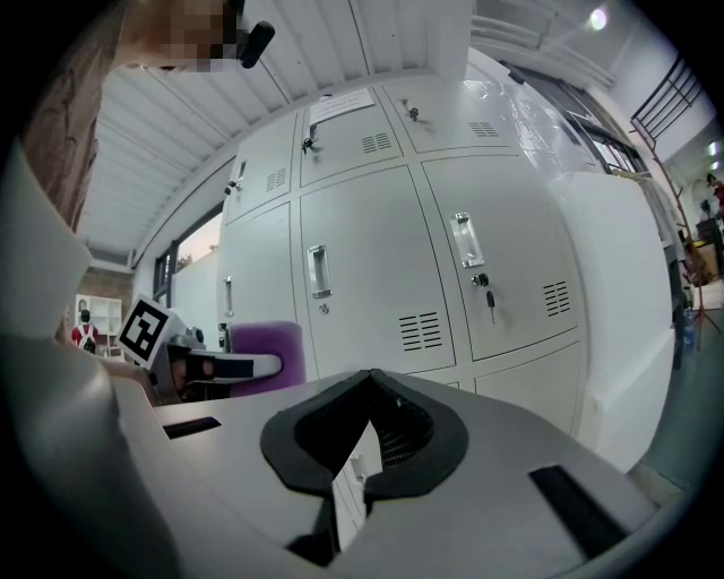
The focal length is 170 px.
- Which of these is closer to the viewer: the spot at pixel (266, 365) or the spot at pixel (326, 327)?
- The spot at pixel (266, 365).
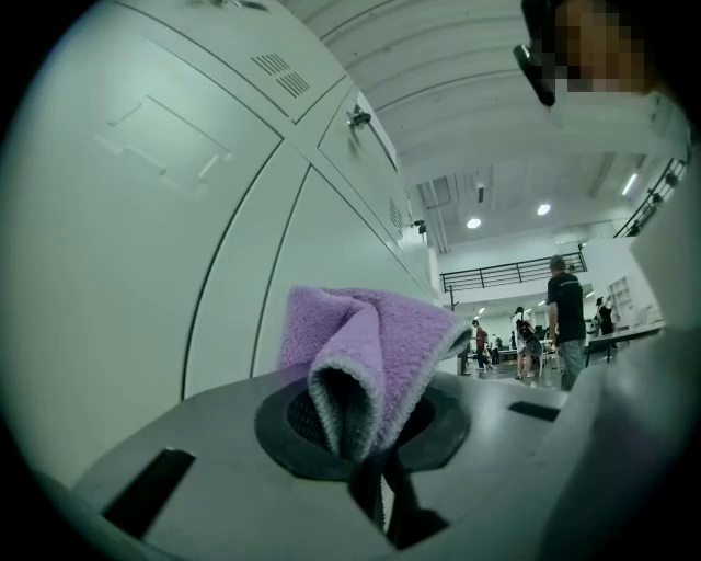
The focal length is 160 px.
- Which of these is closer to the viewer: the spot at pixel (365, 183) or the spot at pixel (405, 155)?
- The spot at pixel (365, 183).
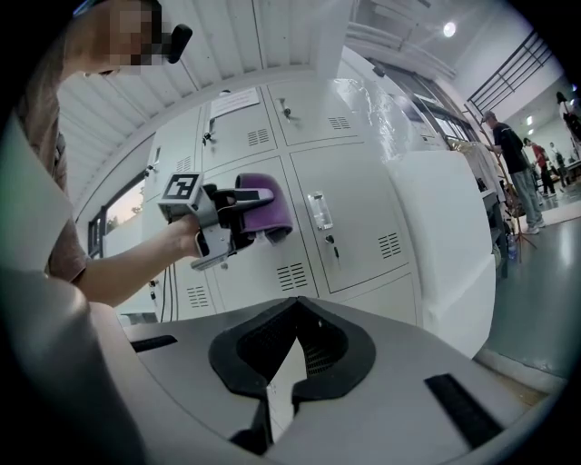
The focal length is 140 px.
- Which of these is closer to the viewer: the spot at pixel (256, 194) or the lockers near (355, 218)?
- The spot at pixel (256, 194).
